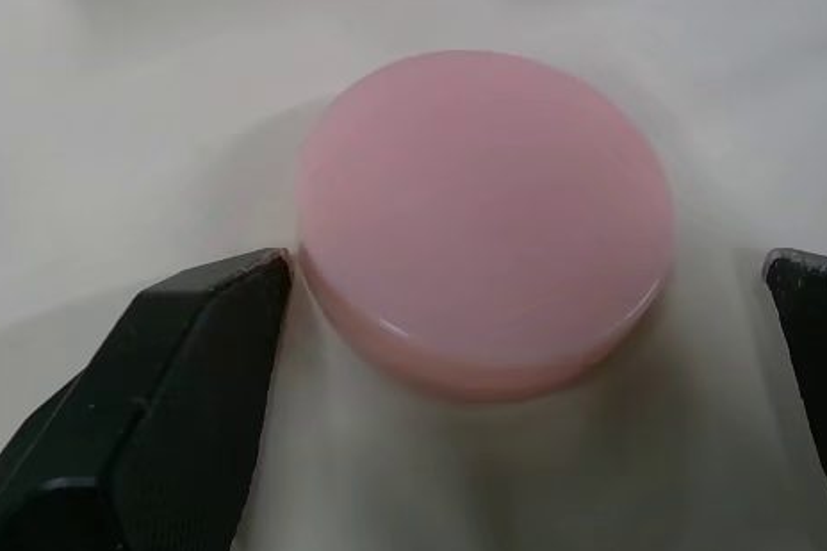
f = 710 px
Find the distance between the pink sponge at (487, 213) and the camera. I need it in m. 0.093 meters, roughly.
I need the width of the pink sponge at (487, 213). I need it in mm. Somewhere near 51 millimeters.
